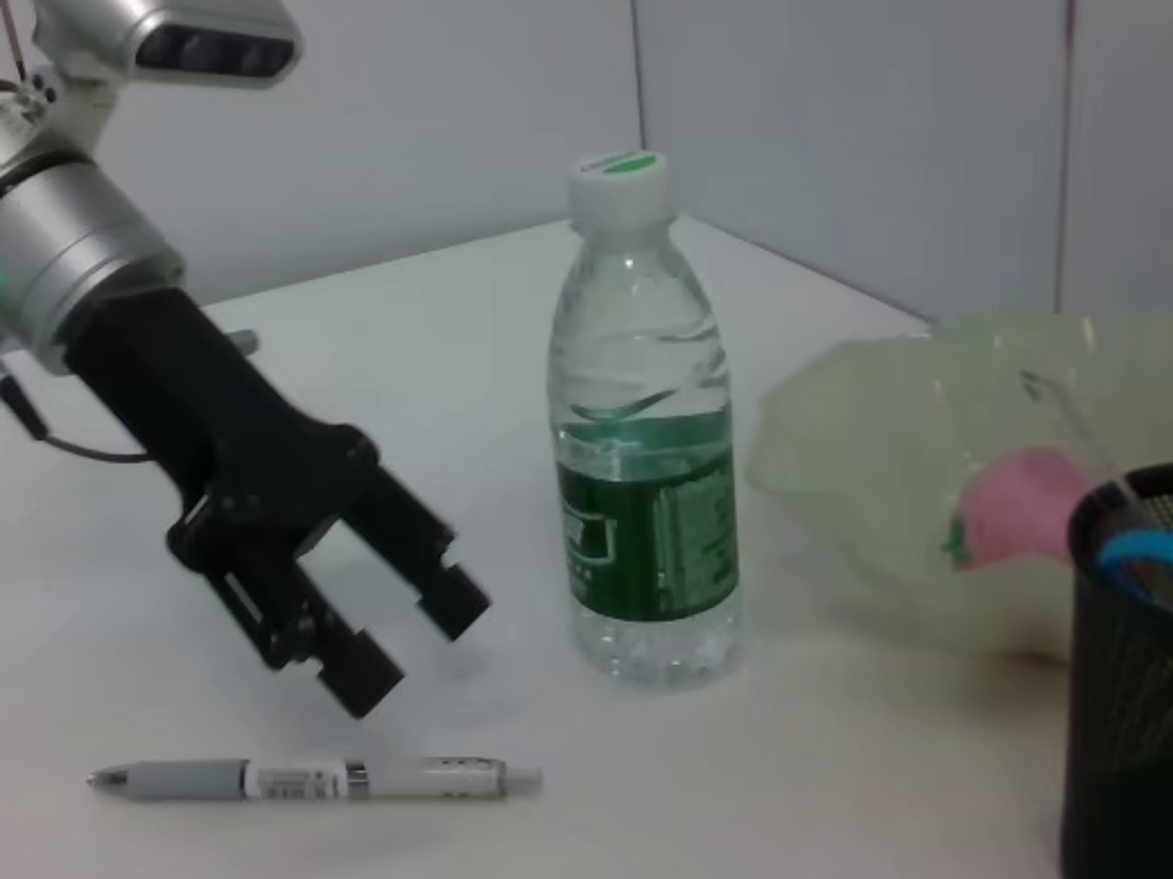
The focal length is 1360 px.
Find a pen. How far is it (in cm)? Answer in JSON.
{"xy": [317, 778], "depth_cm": 43.6}
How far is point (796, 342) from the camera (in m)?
0.720
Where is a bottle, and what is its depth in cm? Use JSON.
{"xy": [643, 444], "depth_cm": 42.8}
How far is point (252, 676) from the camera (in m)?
0.503
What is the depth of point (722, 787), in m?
0.419
